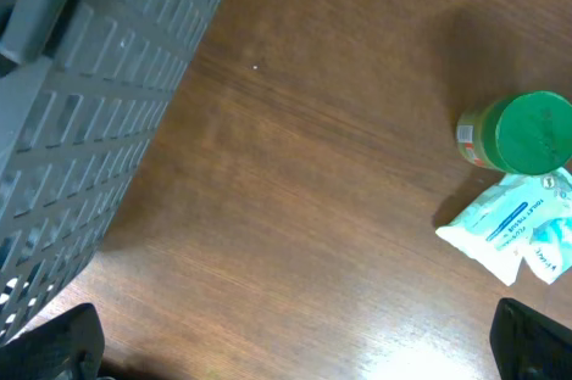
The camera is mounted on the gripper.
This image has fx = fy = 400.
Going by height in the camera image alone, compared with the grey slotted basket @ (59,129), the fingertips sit lower.
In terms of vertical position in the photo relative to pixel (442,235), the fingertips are further down.
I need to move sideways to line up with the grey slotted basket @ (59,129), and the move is 0.11 meters to the left.
